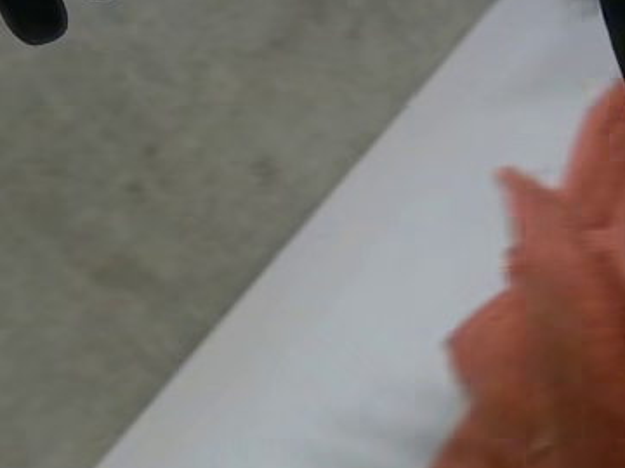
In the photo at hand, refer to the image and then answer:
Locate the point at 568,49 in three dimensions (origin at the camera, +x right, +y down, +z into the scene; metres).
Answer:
(0.212, -0.153, 0.556)

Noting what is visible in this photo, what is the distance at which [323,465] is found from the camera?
354 millimetres

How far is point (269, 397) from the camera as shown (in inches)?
18.14

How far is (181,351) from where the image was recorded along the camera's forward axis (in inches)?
26.18

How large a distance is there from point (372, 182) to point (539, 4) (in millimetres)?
281

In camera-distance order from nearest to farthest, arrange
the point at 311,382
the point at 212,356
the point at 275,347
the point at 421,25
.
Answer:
the point at 311,382, the point at 275,347, the point at 212,356, the point at 421,25

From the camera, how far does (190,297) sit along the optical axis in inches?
26.47

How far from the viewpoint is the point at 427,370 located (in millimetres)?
351

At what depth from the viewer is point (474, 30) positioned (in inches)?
33.54

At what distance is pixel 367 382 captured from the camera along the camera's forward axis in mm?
386

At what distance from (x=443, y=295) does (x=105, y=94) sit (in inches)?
16.02

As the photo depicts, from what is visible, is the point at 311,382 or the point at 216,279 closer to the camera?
the point at 311,382

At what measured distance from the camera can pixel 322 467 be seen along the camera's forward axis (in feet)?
1.162

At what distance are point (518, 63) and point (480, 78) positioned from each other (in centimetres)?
5.8

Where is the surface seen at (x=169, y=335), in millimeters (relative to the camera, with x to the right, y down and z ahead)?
(-138, 97, 661)

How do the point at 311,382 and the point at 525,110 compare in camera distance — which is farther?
the point at 525,110

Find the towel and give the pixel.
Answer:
[615, 432]

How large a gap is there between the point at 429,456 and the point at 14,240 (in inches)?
17.49
